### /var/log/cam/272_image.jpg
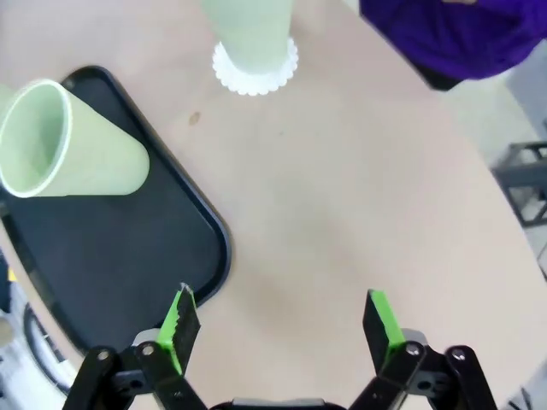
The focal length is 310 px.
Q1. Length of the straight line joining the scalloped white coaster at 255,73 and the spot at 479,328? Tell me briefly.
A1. approx 406 millimeters

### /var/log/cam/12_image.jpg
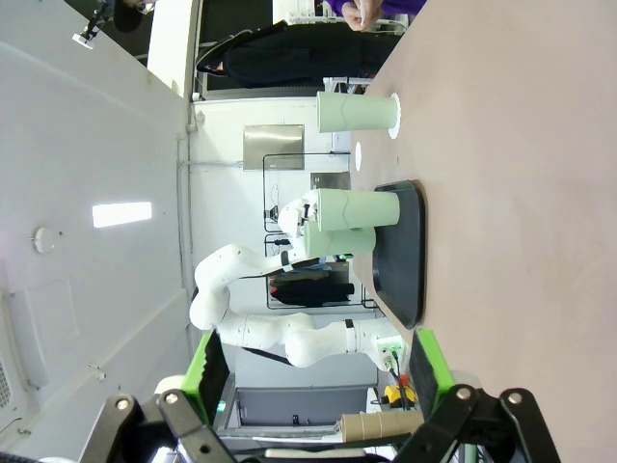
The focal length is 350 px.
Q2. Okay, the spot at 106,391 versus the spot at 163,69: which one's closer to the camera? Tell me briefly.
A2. The spot at 106,391 is closer to the camera.

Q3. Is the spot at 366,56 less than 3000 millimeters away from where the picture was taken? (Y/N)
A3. Y

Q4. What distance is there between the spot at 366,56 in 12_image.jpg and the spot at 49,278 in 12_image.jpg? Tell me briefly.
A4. Roughly 2563 millimeters.

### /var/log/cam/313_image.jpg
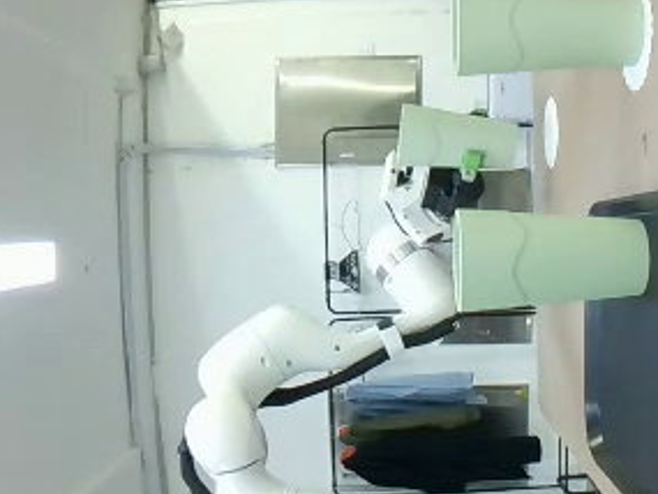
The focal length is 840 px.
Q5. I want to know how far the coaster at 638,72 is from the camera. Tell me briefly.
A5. Its depth is about 673 millimeters.

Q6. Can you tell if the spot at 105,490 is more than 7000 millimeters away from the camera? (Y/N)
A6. N

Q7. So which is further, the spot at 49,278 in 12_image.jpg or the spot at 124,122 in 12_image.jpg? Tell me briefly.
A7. The spot at 124,122 in 12_image.jpg lies farther out.

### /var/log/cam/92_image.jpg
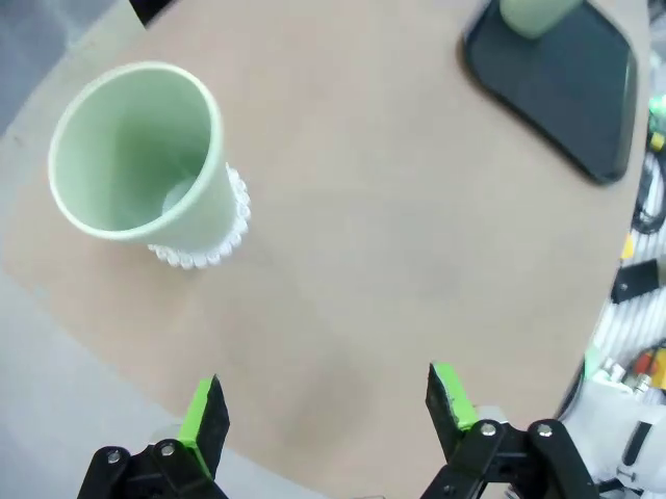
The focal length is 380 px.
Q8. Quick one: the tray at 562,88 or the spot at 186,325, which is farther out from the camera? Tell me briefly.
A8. It would be the tray at 562,88.

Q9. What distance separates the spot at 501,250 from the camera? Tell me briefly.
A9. 334 millimeters from the camera.

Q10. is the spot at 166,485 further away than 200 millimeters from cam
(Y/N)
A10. N

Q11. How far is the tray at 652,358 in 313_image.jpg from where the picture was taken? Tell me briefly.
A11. It's about 629 millimeters away.

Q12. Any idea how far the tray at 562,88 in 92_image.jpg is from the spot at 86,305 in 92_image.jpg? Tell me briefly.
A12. Somewhere around 567 millimeters.

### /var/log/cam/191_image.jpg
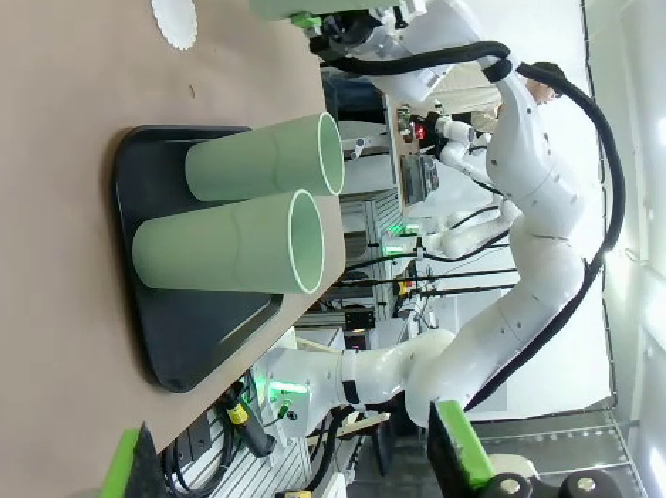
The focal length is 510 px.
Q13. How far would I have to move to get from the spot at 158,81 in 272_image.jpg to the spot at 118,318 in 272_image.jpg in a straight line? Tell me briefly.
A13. Looks like 282 millimeters.

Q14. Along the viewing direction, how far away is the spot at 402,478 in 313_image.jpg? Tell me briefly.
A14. The depth is 4318 millimeters.

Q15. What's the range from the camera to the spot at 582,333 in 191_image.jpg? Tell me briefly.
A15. Roughly 3914 millimeters from the viewpoint.

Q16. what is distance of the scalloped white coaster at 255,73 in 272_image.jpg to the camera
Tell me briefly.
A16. Its depth is about 316 millimeters.

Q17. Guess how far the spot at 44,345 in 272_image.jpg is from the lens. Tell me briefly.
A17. Approximately 474 millimeters.

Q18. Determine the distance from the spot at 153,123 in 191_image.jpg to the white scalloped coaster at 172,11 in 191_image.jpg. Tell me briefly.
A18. Estimated: 151 millimeters.

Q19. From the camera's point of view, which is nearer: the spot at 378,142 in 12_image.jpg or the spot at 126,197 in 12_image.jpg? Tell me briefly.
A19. The spot at 378,142 in 12_image.jpg is closer to the camera.

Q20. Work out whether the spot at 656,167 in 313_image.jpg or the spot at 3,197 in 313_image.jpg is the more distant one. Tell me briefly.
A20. The spot at 3,197 in 313_image.jpg sits farther back.

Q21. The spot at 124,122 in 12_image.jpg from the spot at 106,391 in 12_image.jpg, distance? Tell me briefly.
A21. About 2249 millimeters, straight-line.

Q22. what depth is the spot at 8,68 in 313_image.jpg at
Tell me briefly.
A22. Approximately 3040 millimeters.

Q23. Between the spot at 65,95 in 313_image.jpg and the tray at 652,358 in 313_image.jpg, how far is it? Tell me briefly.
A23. They're about 3393 millimeters apart.

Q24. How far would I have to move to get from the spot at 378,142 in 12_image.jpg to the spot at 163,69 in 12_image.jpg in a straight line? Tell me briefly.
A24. Around 3788 millimeters.

